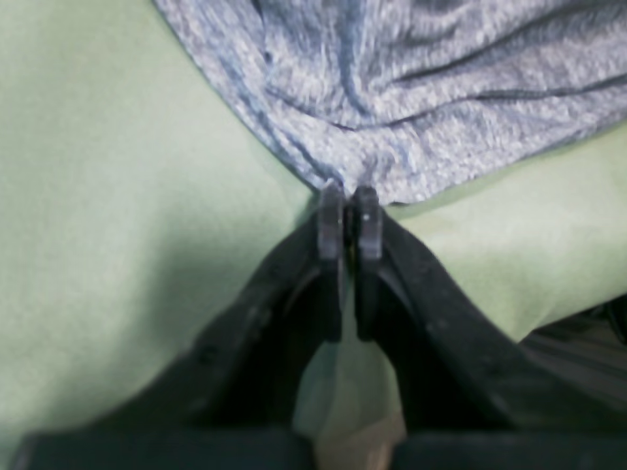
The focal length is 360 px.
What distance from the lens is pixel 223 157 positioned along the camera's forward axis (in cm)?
12.0

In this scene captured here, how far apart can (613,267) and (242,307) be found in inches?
6.24

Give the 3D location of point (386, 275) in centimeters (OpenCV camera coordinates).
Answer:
(1.7, 0.9, 8.1)

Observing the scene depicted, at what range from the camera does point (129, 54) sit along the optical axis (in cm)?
12.0

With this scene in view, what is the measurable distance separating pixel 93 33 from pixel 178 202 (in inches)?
2.29

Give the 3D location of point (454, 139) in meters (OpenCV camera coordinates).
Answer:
(0.053, -0.036, 0.129)

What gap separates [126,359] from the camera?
0.371ft

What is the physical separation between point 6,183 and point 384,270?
0.11 meters

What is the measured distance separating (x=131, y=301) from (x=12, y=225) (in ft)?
0.13

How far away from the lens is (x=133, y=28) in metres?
0.12

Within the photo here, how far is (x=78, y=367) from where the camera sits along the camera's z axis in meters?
0.11

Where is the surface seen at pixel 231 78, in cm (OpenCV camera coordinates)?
(-2.6, -5.1, 12.0)

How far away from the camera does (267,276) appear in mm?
81

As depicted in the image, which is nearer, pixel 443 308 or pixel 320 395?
pixel 443 308

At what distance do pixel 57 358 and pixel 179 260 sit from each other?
43mm

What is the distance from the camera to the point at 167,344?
0.12 m

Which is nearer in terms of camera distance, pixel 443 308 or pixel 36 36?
pixel 443 308

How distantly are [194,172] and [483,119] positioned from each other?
10.7 centimetres

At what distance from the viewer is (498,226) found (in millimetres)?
128

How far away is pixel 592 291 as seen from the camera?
0.462 ft
